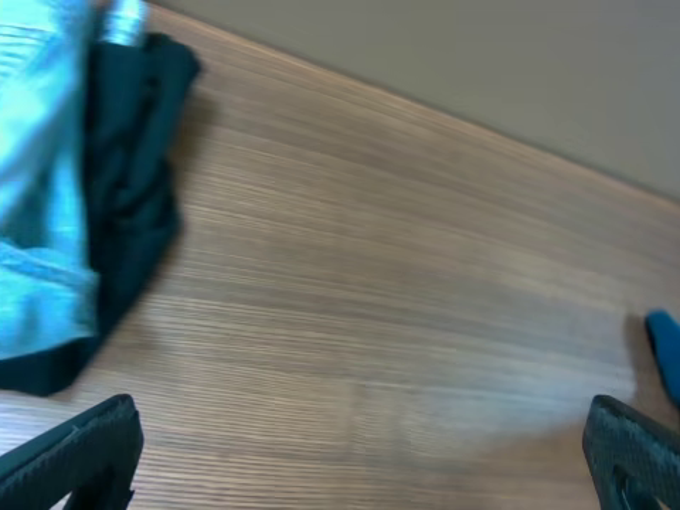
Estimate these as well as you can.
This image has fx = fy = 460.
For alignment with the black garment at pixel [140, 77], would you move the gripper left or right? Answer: The black garment at pixel [140, 77]? left.
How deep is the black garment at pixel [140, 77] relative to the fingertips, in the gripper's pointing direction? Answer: 24.1 cm more.
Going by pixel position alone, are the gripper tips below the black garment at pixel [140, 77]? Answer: Yes.
